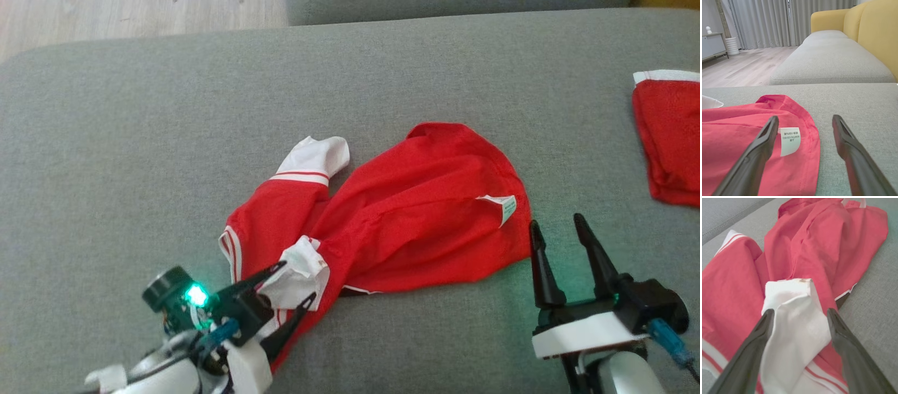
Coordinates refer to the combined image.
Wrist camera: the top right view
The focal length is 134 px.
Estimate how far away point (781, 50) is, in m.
2.955
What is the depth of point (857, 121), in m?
0.229
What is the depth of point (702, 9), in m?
2.447
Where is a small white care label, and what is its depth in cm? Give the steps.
Pixel: (790, 140)
Endpoints: (789, 127), (791, 153)
Size in pixels = √((791 − 789)² + (153 − 127)²) = 26 px
Real size ≈ 3.2 cm
Depth = focal length × real size / size in pixels = 134 × 3.2 / 26 = 16.5 cm
